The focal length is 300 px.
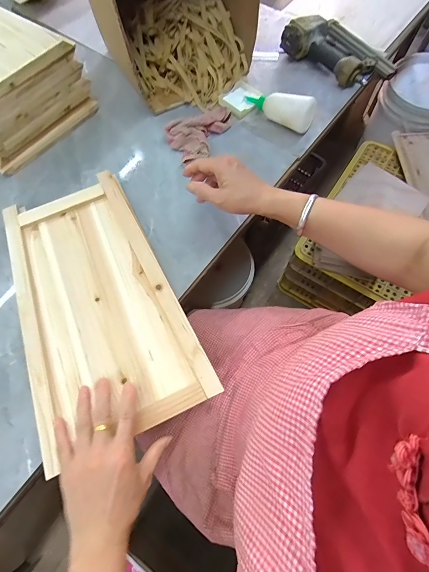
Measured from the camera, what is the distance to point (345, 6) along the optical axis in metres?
0.845

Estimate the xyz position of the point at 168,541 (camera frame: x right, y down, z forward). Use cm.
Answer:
(-13.5, 74.8, 87.7)

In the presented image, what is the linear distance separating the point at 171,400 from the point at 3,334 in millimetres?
310

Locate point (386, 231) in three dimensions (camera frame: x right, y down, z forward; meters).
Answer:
(0.210, -0.066, 0.366)

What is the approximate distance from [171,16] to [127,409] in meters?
0.772

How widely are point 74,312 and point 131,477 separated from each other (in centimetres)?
25.8

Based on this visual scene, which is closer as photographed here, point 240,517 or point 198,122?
point 240,517

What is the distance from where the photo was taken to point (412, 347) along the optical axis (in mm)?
187

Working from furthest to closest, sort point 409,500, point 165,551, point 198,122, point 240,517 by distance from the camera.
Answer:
point 165,551 → point 198,122 → point 240,517 → point 409,500

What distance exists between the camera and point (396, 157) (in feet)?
3.454

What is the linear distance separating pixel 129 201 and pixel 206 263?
197 mm

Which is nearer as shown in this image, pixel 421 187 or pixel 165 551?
pixel 165 551

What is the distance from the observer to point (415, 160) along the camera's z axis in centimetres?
99.8

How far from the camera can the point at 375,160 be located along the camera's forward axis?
1.089m

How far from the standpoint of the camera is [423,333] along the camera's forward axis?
0.620 feet

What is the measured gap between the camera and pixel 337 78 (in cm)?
66.5

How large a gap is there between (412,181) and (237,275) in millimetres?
685

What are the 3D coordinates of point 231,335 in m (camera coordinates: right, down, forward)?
(0.031, 0.092, 0.555)

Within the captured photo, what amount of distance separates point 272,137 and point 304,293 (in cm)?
65.1

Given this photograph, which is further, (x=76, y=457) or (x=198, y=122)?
(x=198, y=122)

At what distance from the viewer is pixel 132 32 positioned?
638 millimetres

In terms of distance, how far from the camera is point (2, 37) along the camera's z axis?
21.78 inches

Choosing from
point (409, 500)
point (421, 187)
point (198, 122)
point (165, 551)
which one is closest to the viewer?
point (409, 500)
